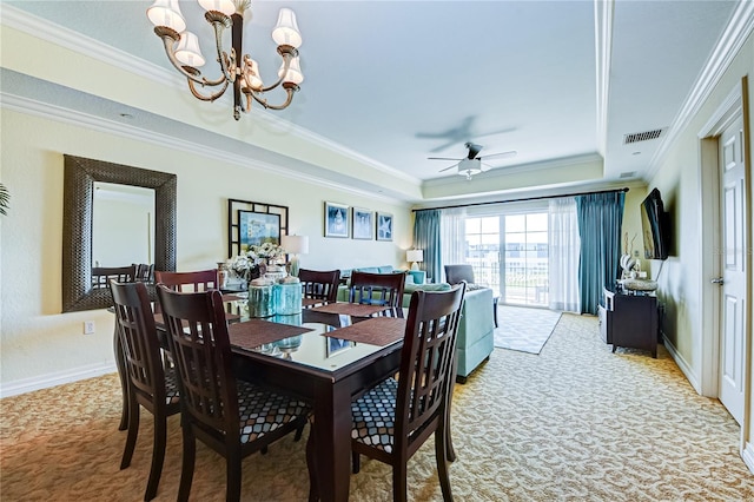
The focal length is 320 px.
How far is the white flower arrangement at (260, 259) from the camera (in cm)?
205.7
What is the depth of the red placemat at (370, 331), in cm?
153.9
